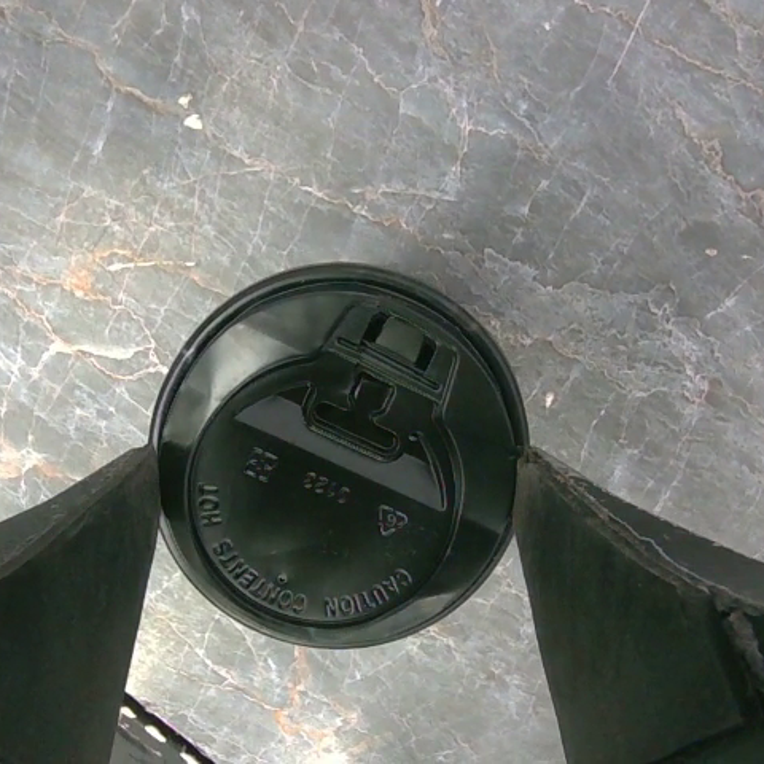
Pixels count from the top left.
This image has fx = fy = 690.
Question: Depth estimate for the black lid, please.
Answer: It's roughly 14.9cm from the lens.

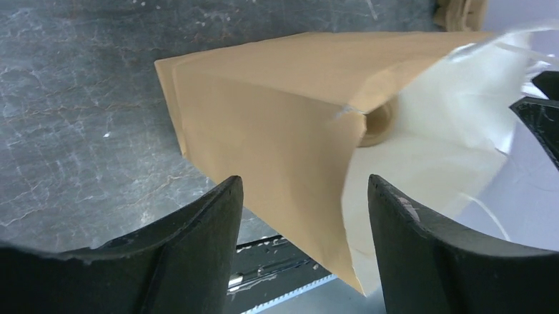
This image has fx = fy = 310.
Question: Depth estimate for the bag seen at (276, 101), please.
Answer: It's roughly 16.8cm from the lens.

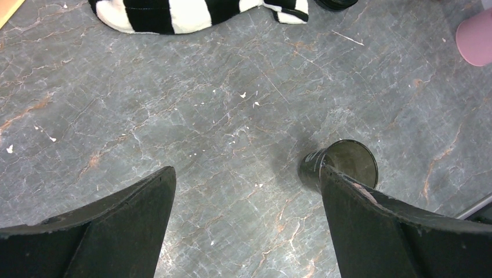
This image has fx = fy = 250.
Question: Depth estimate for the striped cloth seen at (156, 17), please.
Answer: It's roughly 33.9cm from the lens.

